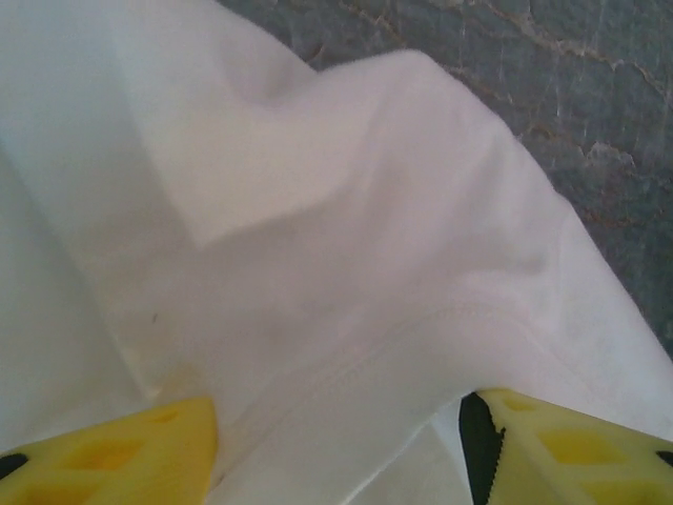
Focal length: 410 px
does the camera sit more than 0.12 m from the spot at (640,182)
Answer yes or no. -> Yes
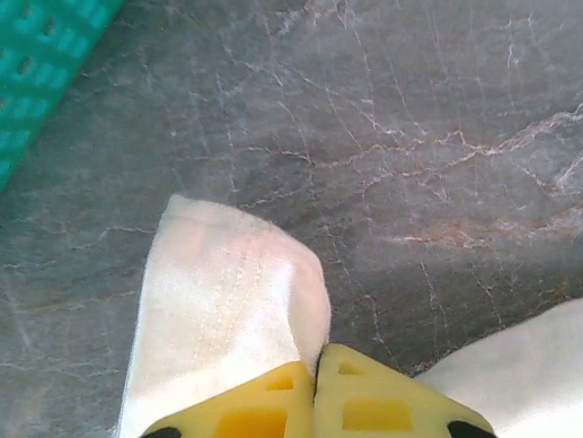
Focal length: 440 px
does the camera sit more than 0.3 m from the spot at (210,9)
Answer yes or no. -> No
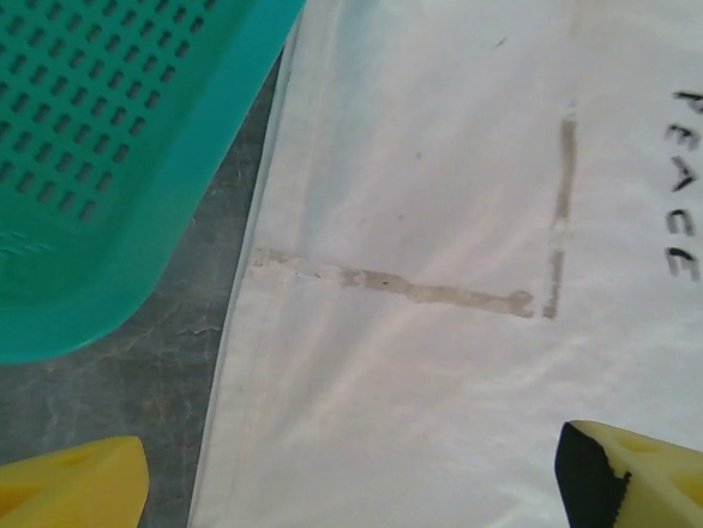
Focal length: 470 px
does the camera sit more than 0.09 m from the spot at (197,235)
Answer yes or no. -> Yes
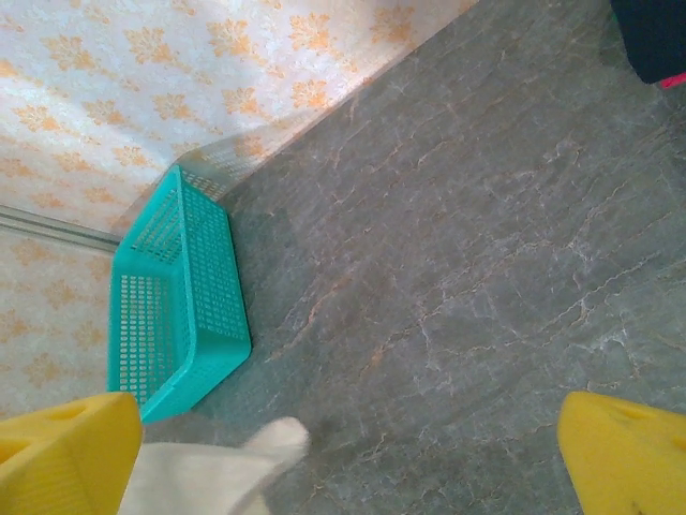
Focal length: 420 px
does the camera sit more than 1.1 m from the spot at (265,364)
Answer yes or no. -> No
